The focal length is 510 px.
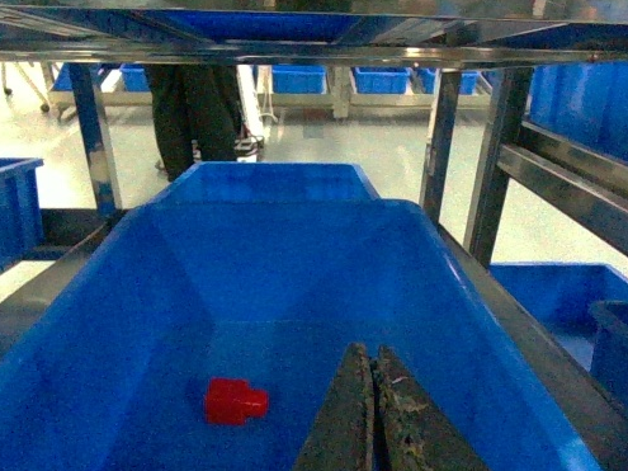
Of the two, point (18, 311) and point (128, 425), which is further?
point (18, 311)

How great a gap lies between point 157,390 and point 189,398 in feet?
0.12

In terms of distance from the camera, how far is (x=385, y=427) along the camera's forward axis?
8.0cm

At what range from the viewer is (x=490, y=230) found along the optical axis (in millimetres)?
1024

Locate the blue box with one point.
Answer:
(289,268)

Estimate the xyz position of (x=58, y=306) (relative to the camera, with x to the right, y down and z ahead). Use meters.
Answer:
(-0.187, 0.052, 0.376)

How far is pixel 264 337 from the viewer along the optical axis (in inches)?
24.46

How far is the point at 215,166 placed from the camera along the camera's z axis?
3.378 ft

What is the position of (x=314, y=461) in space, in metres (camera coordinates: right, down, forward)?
(0.000, 0.031, 0.070)

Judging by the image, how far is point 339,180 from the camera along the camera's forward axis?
100.9 centimetres

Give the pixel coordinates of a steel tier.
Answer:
(289, 38)

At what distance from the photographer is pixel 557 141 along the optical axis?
2.689ft

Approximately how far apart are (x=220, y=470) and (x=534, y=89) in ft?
2.81

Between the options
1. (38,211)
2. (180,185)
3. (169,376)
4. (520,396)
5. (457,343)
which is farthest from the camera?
(38,211)

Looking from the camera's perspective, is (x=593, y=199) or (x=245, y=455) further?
(x=593, y=199)

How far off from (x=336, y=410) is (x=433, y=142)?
0.98m

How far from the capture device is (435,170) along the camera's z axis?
1.02 meters

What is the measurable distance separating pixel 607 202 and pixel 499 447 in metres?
0.44

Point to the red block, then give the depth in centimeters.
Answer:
(237, 401), 48.1 centimeters

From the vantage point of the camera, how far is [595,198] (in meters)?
0.66
